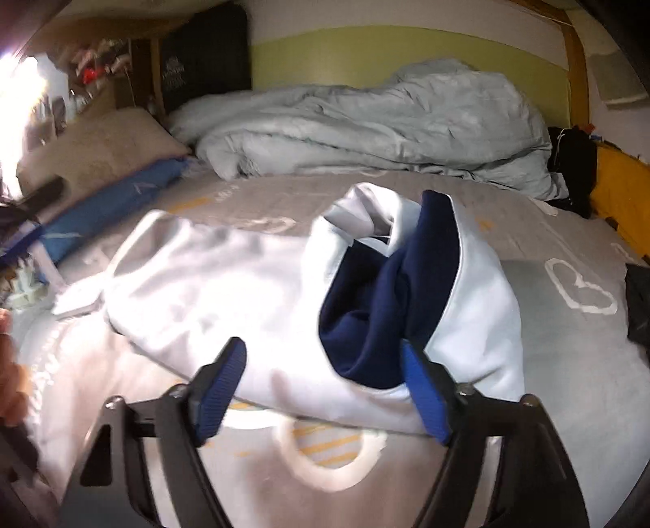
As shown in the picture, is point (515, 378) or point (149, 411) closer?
point (149, 411)

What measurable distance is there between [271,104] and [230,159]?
9.04 inches

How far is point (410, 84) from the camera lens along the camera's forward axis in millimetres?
503

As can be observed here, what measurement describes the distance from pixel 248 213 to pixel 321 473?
1.457 feet

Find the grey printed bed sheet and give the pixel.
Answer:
(569,366)

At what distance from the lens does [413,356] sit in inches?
3.71

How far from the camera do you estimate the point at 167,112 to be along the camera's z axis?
2.871 feet

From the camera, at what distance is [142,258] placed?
0.230 metres

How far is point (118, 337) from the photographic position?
20.6cm

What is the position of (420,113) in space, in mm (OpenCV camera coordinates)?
(258, -427, 524)

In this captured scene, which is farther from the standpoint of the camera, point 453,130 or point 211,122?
point 211,122

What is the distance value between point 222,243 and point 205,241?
0.020 metres

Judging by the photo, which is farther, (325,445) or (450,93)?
(450,93)

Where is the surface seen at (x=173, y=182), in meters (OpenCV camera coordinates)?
(-0.550, -0.340, 0.755)

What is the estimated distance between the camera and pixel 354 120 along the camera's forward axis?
56.8 cm

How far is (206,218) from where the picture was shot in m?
0.455

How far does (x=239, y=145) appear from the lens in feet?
1.987

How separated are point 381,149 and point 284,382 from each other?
55.6 centimetres
